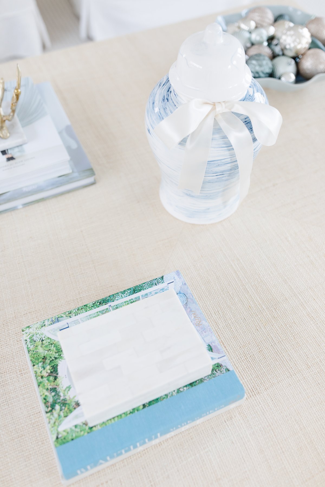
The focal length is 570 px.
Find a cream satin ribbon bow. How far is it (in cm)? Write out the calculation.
Pixel: (202, 136)
Opposite edges: (166, 145), (281, 122)
Size in pixels = √((281 − 166)² + (145 − 122)²) = 117 px
True size ≈ 17.1 cm
Depth = focal length × true size / size in pixels = 570 × 17.1 / 117 = 83.3 cm
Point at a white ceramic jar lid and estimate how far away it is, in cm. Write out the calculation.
Pixel: (211, 67)
Opposite edges: (172, 66), (249, 68)
Size in pixels = √((249 − 172)² + (68 − 66)²) = 77 px
True size ≈ 11.0 cm
Depth = focal length × true size / size in pixels = 570 × 11.0 / 77 = 81.4 cm
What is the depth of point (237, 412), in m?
0.836
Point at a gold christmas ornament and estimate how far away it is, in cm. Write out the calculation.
Pixel: (295, 40)
Opposite edges: (285, 55), (305, 27)
Size in pixels = √((305 − 285)² + (55 − 27)²) = 34 px
True size ≈ 7.3 cm
Depth = focal length × true size / size in pixels = 570 × 7.3 / 34 = 122.4 cm
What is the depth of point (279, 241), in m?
1.021
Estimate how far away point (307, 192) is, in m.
1.092
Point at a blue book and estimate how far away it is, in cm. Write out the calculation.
Pixel: (139, 418)
Opposite edges: (44, 411), (227, 358)
Size in pixels = √((227 − 44)² + (411 − 358)²) = 191 px
True size ≈ 26.6 cm
Depth = focal length × true size / size in pixels = 570 × 26.6 / 191 = 79.4 cm
